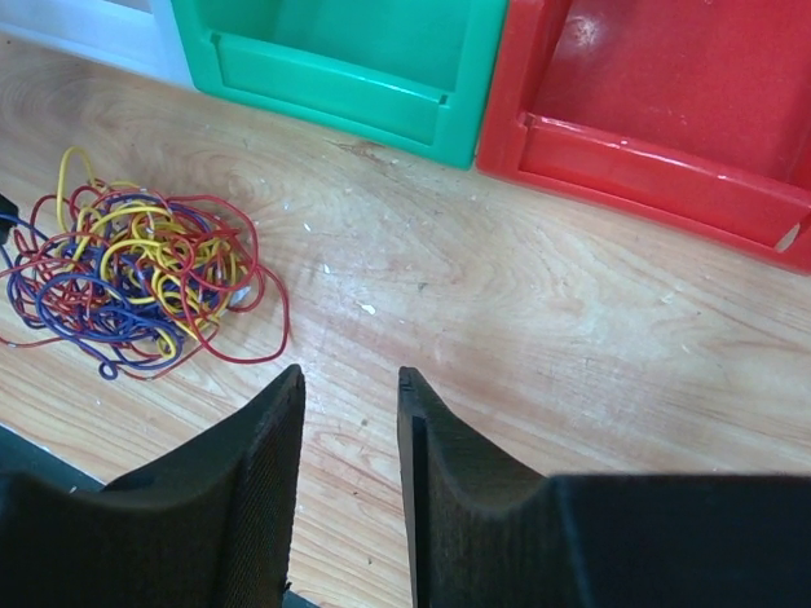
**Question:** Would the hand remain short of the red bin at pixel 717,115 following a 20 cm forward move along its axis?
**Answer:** No.

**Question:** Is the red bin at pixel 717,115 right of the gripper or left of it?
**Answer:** In the photo, the red bin at pixel 717,115 is found to the right of the gripper.

